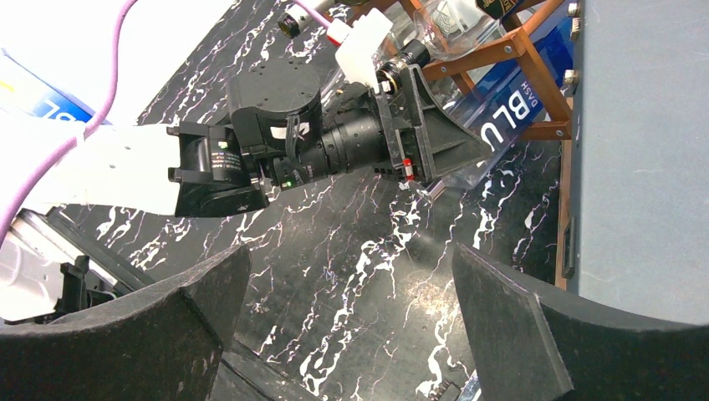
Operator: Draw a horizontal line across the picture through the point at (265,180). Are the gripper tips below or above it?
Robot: Below
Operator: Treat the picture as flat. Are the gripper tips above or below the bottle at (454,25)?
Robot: Below
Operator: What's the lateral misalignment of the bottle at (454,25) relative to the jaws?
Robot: Right: 10.7 cm
